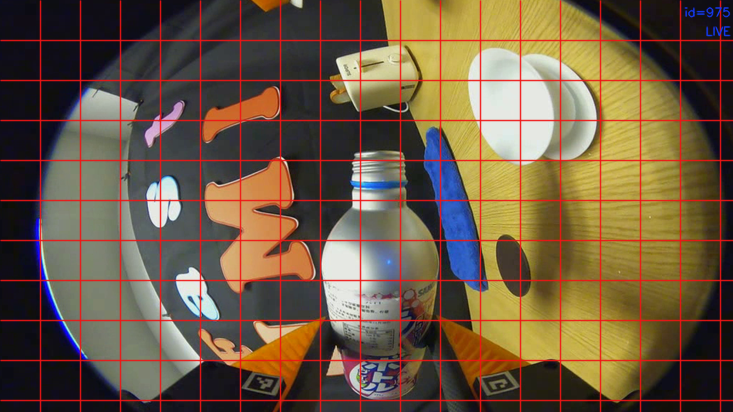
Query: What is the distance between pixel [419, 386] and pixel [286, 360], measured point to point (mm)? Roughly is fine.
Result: 732 mm
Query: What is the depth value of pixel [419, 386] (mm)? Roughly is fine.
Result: 491 mm
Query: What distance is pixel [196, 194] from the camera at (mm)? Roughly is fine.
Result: 622 mm
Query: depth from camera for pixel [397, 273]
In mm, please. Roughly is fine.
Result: 92 mm
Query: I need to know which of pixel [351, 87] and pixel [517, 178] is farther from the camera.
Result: pixel [351, 87]
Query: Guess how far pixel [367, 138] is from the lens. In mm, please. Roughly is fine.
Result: 597 mm
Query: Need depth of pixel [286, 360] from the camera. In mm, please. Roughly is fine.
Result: 81 mm
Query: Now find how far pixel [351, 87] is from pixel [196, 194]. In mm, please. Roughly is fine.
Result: 629 mm
